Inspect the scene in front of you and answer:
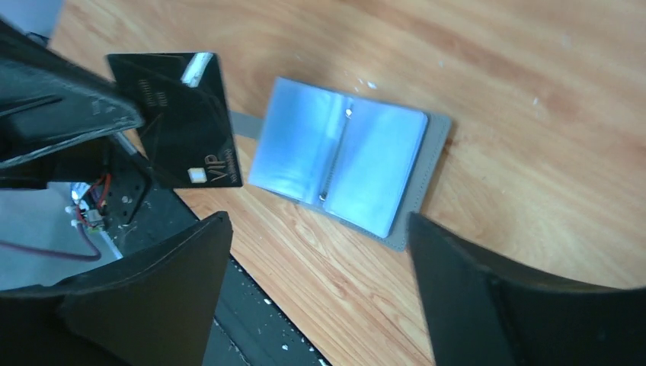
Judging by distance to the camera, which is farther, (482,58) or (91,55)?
(91,55)

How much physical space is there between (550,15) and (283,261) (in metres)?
0.27

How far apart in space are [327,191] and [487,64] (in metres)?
0.15

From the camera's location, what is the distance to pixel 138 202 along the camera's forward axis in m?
0.39

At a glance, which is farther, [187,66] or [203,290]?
[187,66]

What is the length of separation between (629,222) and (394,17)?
8.18 inches

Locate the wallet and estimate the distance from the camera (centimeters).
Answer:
[343, 152], 26.7 centimeters

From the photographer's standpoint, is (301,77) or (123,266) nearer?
(123,266)

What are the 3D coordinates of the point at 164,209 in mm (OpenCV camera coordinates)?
(-181, 33, 380)

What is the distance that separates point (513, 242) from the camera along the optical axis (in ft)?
0.71

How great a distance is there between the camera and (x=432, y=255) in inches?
4.53

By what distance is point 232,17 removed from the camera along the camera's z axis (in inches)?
13.31

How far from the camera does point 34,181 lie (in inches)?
13.24

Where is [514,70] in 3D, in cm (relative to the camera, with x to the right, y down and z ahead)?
(13.1, -7.5, 21.8)

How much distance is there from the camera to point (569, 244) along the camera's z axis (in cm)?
20.3

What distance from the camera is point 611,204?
0.636 ft

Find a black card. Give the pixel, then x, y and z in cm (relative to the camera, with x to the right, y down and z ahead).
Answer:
(177, 122), at (-7.6, -3.1, 17.4)

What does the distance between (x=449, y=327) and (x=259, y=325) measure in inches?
9.93

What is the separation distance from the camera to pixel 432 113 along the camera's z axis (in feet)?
0.76
